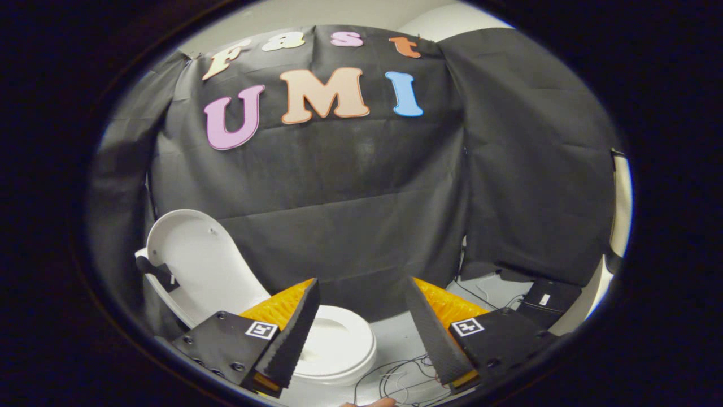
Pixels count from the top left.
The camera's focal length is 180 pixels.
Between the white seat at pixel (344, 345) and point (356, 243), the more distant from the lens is point (356, 243).
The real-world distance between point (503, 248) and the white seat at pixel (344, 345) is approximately 0.912 m.
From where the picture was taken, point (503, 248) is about 0.766 m away.
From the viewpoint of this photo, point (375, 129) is 0.665 m away.
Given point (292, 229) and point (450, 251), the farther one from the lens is point (450, 251).
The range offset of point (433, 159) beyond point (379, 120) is 0.125 m.
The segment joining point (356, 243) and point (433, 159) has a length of 0.552 m.
